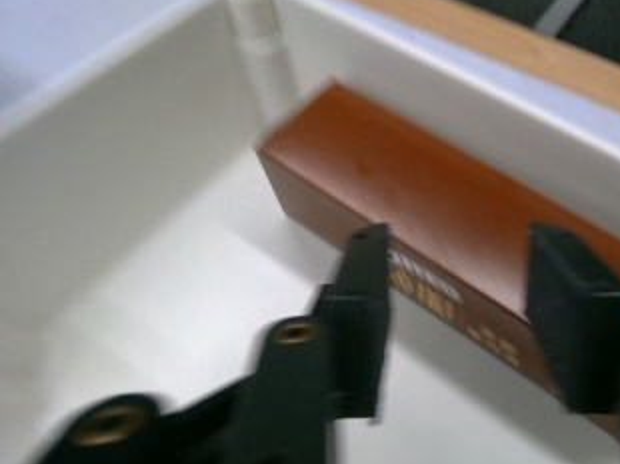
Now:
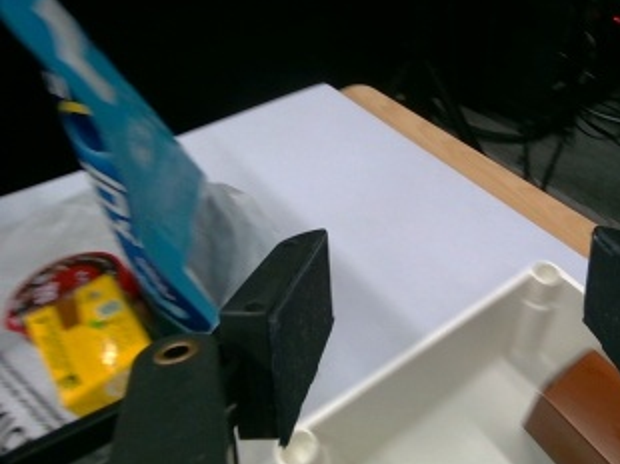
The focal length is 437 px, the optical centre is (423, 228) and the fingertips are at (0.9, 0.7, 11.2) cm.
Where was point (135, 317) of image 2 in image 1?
out of view
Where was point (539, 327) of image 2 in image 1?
[280, 81]
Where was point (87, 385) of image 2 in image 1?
out of view
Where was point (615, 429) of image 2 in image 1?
[355, 162]
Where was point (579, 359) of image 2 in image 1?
[314, 95]
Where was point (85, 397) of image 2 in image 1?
out of view
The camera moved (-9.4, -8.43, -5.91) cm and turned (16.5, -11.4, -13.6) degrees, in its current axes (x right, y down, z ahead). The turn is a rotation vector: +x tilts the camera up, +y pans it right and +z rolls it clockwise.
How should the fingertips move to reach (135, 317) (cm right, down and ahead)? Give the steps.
Same point in image 1: out of view, so can't triangulate
Estimated depth: about 22.0 cm
Right of the camera: about -14.7 cm
Down from the camera: about 4.5 cm
From the fingertips = (right, down, depth) - fingertips = (-14.7, 4.5, 22.0) - (0.9, 0.7, 11.2) = (-15.6, 3.8, 10.8) cm
Is that point where the fingertips would close? no
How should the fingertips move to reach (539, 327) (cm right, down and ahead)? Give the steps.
Same point in image 1: (280, 81)
Lens distortion: small
With the camera's turn undone = (280, 81) rotated by (-16.5, 11.4, 13.6) degrees = (397, 198)
Shift in x = 397 - 539 = -142 px
Pixels from centre = 397 - 423 = -26 px
Depth = (focal length * move right - pixels from centre * move ahead) / shift = (437 * (-9.4) - (-26) * (-5.91)) / (-142) = (-4107.8 - 153.66) / (-142) = -4261.46 / (-142) = 30.0 cm
Right of the camera = (x - centre x) * depth / focal length = (539 - 423) * 30.0 / 437 = 8.0 cm
Down from the camera = (y - centre y) * depth / focal length = (327 - 228) * 30.0 / 437 = 6.8 cm
From the fingertips = (right, down, depth) - fingertips = (8.0, 6.8, 30.0) - (0.9, 0.7, 11.2) = (7.1, 6.1, 18.8) cm
Is that point where the fingertips would close? no
